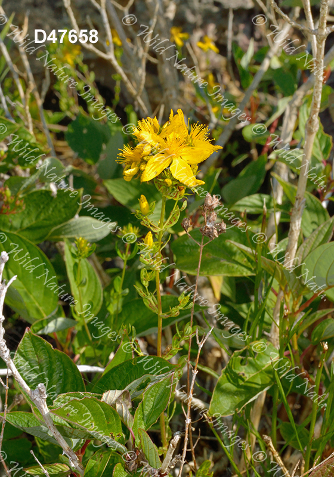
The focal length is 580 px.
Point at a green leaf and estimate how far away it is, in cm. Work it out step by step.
Location: (134, 375)
Edges: (92, 389), (176, 366)
Apparent size = √((176 − 92)² + (389 − 366)²) = 87 px
Actual size ≈ 4.6 cm
Depth = focal length × actual size / apparent size = 580 × 4.6 / 87 = 30.7 cm
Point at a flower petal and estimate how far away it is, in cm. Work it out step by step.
Location: (155, 166)
Edges: (141, 179), (169, 156)
Apparent size = √((169 − 141)² + (179 − 156)²) = 36 px
Actual size ≈ 1.8 cm
Depth = focal length × actual size / apparent size = 580 × 1.8 / 36 = 29.0 cm
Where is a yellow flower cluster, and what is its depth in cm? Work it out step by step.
Location: (167, 149)
Edges: (118, 160), (219, 146)
Apparent size = √((219 − 118)² + (160 − 146)²) = 102 px
Actual size ≈ 5.1 cm
Depth = focal length × actual size / apparent size = 580 × 5.1 / 102 = 29.0 cm
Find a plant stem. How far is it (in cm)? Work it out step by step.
Location: (159, 315)
Edges: (163, 195), (166, 449)
Apparent size = √((166 − 163)² + (449 − 195)²) = 254 px
Actual size ≈ 13.6 cm
Depth = focal length × actual size / apparent size = 580 × 13.6 / 254 = 31.1 cm
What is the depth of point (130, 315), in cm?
38.2
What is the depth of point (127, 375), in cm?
31.1
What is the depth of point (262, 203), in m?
0.439
